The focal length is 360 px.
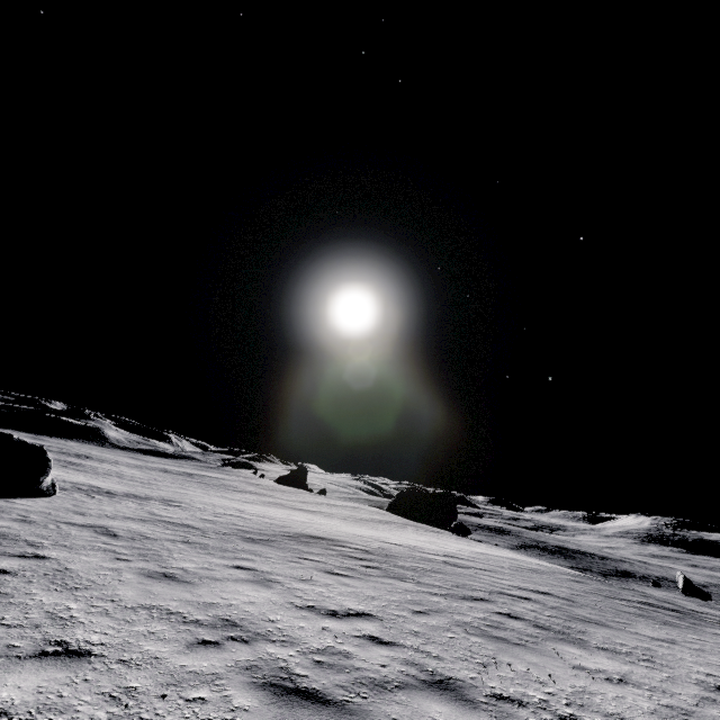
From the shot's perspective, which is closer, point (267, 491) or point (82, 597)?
point (82, 597)

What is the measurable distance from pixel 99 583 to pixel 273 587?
2.83 meters

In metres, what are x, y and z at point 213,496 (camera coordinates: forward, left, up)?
(32.03, 13.06, -12.16)

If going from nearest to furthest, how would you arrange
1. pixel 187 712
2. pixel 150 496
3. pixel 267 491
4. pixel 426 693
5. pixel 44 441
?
pixel 187 712 → pixel 426 693 → pixel 150 496 → pixel 267 491 → pixel 44 441

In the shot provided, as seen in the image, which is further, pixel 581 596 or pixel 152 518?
pixel 152 518

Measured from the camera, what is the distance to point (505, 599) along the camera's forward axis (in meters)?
9.14

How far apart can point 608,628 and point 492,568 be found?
23.0 ft

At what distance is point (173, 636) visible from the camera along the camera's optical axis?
13.8 feet

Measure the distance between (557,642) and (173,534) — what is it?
33.1 feet

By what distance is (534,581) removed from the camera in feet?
44.7

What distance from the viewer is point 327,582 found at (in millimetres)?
7922

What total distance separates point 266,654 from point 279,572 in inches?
169

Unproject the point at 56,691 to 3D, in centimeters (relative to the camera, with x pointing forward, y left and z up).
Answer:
(294, 248, -271)

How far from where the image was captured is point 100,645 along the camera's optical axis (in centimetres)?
375

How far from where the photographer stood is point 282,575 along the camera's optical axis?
788 cm

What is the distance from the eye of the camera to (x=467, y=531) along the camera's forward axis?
40531 mm

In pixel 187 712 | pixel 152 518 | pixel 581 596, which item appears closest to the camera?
pixel 187 712

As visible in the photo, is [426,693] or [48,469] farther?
[48,469]

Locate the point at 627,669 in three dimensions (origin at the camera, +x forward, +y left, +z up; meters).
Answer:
(5.71, -4.24, -4.91)

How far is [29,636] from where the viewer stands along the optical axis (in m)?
3.71

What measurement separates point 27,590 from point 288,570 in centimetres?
487

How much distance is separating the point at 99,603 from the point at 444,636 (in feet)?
16.5

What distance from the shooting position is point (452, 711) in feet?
11.9
